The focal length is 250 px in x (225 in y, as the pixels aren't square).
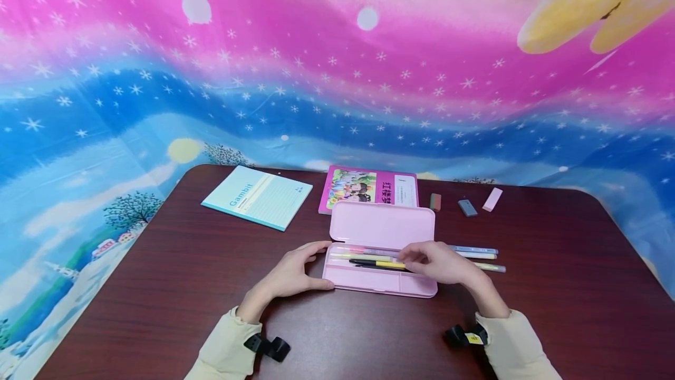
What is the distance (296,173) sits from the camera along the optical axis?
0.64 m

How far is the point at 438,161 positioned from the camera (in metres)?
0.58

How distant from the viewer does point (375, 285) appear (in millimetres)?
439

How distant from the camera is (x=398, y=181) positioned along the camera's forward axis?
612 millimetres

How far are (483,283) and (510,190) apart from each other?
15.67 inches

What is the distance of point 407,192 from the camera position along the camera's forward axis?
58.9cm

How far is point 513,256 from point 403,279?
0.23 m

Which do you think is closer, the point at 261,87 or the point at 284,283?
the point at 284,283

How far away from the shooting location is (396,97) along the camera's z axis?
420 millimetres

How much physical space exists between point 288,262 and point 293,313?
99 mm

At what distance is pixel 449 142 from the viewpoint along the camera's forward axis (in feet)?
1.68

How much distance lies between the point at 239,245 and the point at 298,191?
7.06 inches

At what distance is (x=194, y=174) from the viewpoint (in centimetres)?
63.2

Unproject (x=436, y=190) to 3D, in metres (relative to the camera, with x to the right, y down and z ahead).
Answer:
(0.257, 0.000, 0.691)

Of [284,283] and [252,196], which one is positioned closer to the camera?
[284,283]

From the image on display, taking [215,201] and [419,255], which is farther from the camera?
[215,201]

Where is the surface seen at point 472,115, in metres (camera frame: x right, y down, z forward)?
(0.226, -0.144, 0.439)

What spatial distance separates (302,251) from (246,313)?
0.13 metres

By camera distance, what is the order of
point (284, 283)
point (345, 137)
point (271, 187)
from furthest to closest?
point (271, 187)
point (345, 137)
point (284, 283)

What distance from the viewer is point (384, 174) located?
24.63 inches

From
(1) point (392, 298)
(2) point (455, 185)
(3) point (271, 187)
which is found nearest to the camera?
(1) point (392, 298)

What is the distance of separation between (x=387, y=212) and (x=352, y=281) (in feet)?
0.51

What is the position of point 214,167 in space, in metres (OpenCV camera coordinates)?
(-0.328, -0.064, 0.647)
